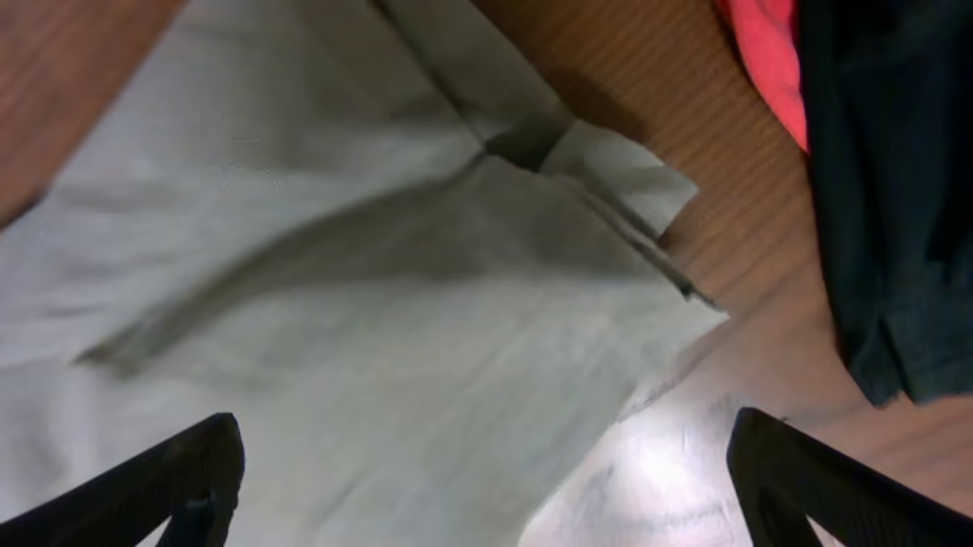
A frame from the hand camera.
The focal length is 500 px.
Query: Side of the navy garment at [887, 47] with respect to the end effector: left or right?
Result: right
Query: Where is the navy garment vertically relative to where my hand is pointing, in the wrist camera image?
Result: up by 7.1 cm
